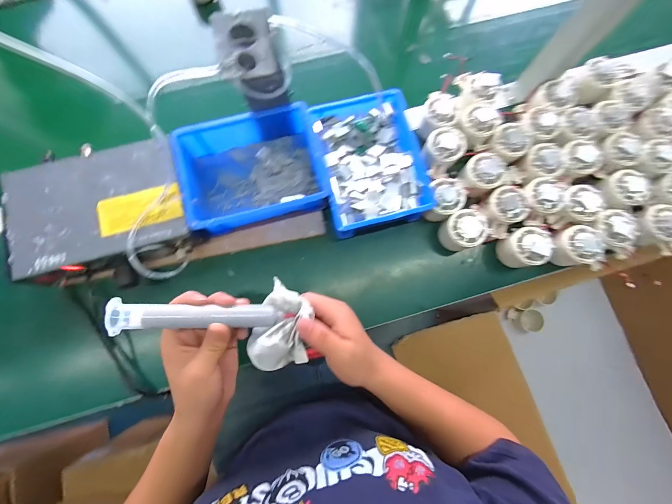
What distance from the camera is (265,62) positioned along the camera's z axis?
0.26 meters

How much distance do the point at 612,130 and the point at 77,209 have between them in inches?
31.71

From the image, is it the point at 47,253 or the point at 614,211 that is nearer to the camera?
the point at 47,253

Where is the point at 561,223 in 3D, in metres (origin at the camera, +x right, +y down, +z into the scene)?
(0.352, -0.045, 0.439)

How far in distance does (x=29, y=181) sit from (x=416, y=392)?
1.956 ft

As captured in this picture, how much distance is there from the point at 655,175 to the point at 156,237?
753 mm

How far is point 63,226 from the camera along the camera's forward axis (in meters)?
0.38

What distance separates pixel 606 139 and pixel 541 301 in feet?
1.41

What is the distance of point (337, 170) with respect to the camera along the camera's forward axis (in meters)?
0.44

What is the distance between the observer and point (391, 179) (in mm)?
418

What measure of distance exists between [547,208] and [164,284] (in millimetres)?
613

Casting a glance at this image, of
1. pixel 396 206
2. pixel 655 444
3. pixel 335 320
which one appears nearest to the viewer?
pixel 335 320

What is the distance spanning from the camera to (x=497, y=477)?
32.1 centimetres

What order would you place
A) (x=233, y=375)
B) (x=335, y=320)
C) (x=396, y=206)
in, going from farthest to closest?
(x=396, y=206) → (x=233, y=375) → (x=335, y=320)

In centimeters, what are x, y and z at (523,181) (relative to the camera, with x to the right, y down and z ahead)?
(30.1, -11.3, 45.3)

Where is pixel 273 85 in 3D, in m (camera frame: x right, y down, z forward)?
(-0.081, -0.217, 0.369)

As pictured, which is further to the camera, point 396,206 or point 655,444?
point 655,444

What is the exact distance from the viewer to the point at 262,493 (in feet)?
0.93

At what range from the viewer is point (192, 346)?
0.33 meters

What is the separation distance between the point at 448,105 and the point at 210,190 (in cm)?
39.9

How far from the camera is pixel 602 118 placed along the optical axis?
44.3 centimetres

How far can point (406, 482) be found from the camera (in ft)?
0.86
